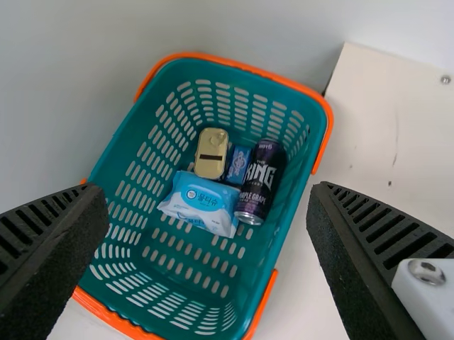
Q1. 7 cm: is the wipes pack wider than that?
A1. Yes

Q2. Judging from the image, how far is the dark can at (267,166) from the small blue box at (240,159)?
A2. Estimated: 6.7 cm.

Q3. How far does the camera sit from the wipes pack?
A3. Roughly 49.6 cm.

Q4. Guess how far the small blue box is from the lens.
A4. Looks like 54.4 cm.

